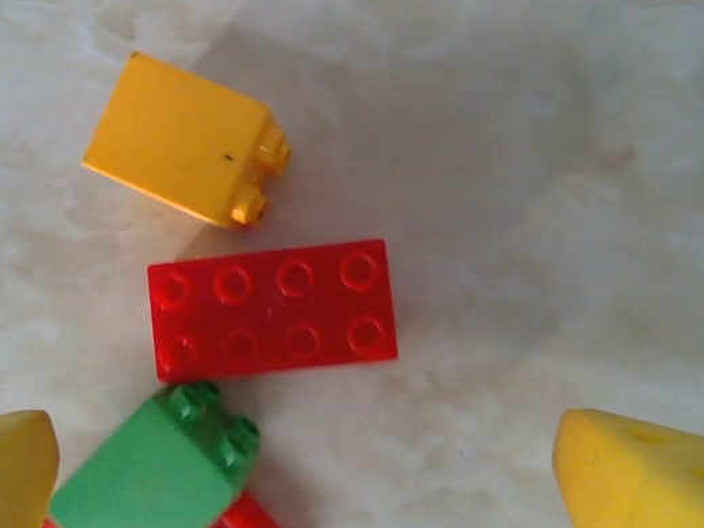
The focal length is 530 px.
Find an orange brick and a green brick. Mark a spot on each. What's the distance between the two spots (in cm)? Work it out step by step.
Orange brick: pixel (182, 139), depth ≈ 13.0 cm
Green brick: pixel (149, 481), depth ≈ 12.5 cm
Gap across the image ≈ 8.2 cm
Depth gap = 13.0 - 12.5 = 0.5 cm
Straight-line distance = sqrt(gap across the image^2 + depth gap^2) = sqrt(8.2^2 + 0.5^2) = 8.2 cm
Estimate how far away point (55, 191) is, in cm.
16.4
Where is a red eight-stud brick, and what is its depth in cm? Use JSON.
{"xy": [273, 308], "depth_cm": 13.5}
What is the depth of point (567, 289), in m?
0.151
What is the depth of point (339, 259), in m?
0.134
